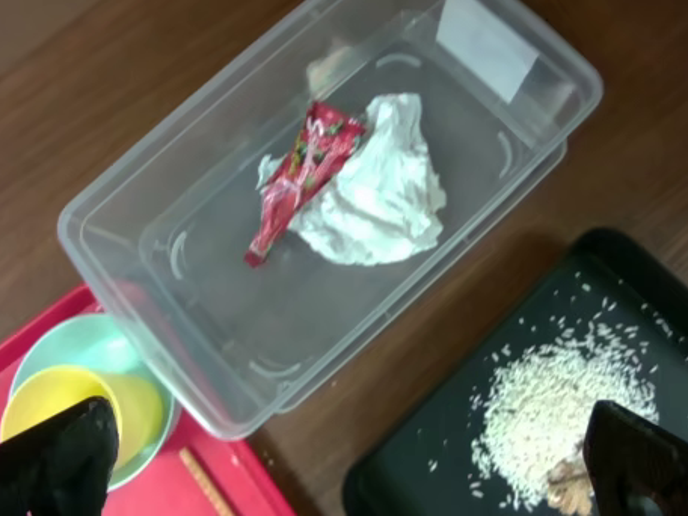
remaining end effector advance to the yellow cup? 18.8cm
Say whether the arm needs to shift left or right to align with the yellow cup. left
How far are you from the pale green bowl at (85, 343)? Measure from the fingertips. 34.3cm
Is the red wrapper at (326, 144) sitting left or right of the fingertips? left
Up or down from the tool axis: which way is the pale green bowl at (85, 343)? down
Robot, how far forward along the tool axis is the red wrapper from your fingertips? 30.2cm
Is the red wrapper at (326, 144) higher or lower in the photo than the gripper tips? higher
